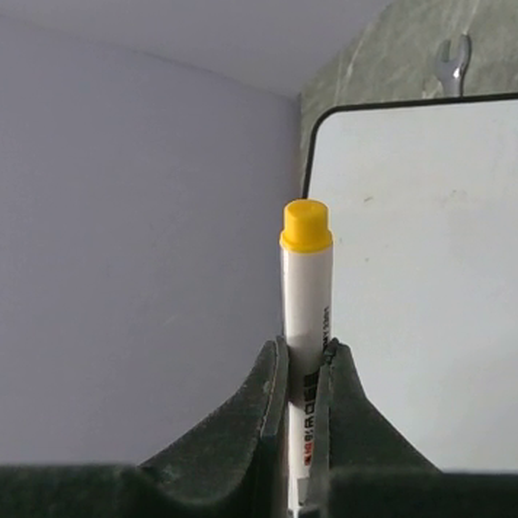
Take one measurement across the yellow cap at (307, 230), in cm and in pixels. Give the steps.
Actual span: about 1.0 cm
Endpoints: (307, 200), (307, 252)
Span in the image = 252 - 200 = 52 px
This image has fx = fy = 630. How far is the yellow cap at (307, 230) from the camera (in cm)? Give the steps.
Distance = focal length * actual span / span in the image = 630 * 1.0 / 52 = 12.1 cm
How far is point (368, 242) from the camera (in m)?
0.492
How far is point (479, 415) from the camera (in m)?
0.430
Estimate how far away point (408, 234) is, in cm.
47.7
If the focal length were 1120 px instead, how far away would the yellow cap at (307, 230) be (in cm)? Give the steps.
Distance = focal length * actual span / span in the image = 1120 * 1.0 / 52 = 21.5 cm
